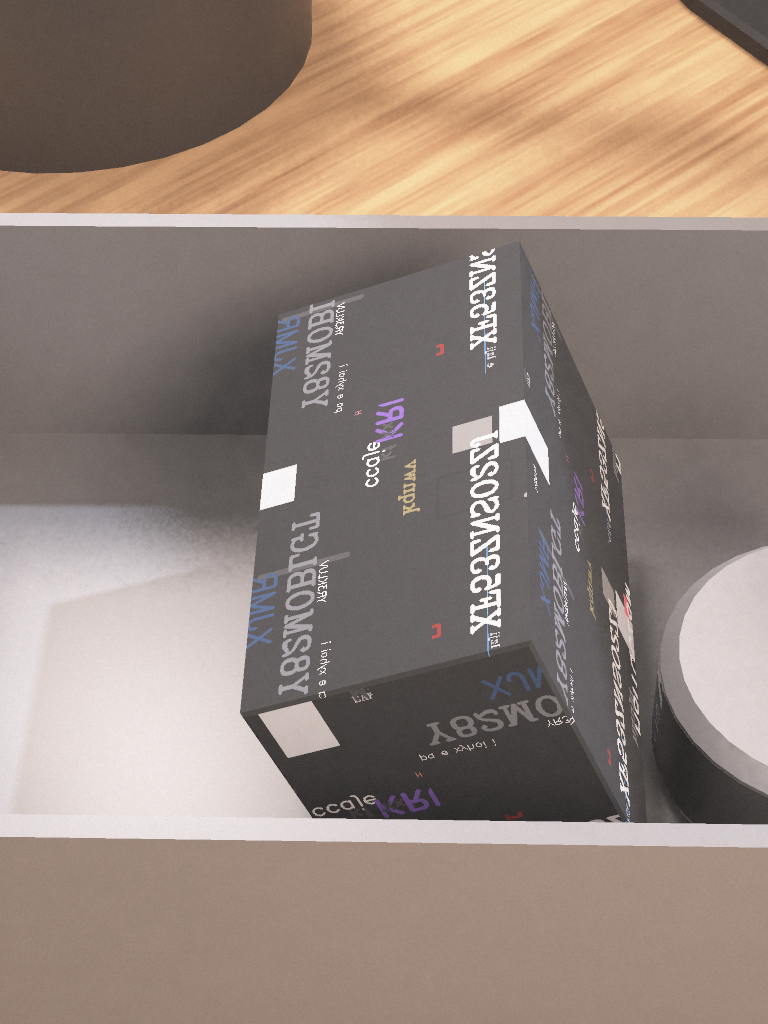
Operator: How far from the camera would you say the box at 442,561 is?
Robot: 44.6 cm
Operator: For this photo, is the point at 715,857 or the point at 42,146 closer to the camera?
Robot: the point at 715,857
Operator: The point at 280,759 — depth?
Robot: 44.7 cm
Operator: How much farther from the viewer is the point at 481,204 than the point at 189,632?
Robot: 13.4 cm
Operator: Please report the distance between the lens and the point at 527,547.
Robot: 43.9 cm
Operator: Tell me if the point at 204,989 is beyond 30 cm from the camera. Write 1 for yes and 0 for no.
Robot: 1
